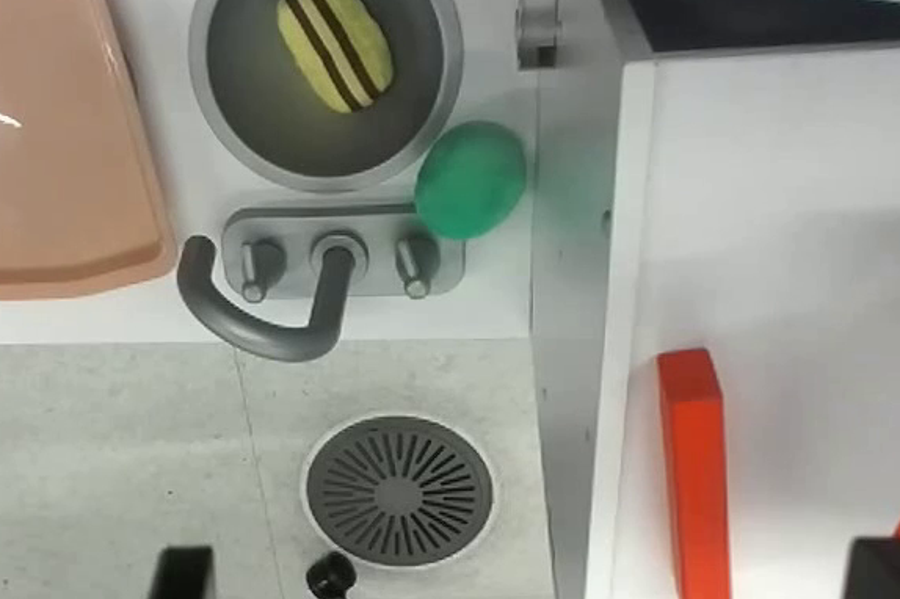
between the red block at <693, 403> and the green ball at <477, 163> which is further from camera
The green ball.
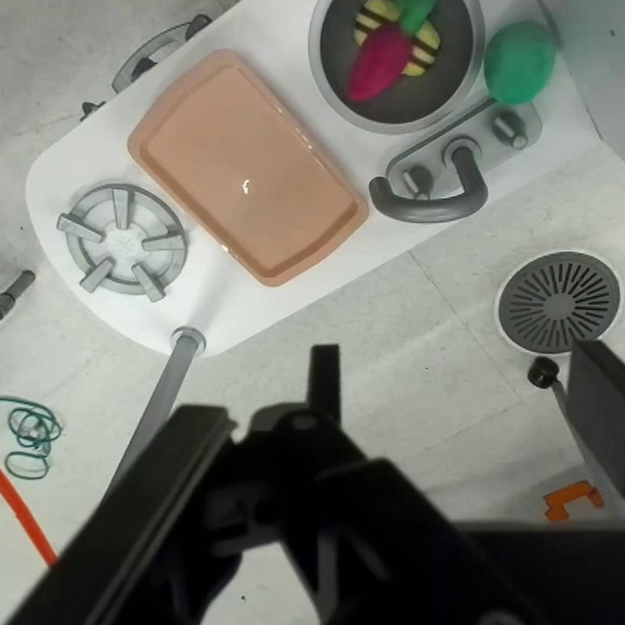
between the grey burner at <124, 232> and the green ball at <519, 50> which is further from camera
The grey burner.
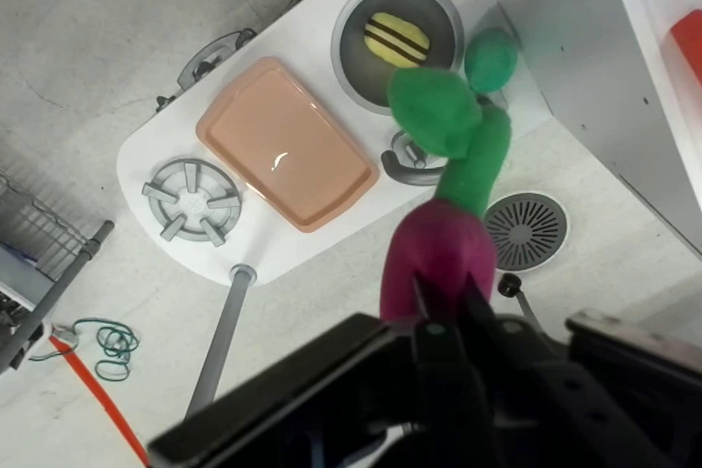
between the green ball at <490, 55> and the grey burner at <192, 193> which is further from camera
The grey burner.
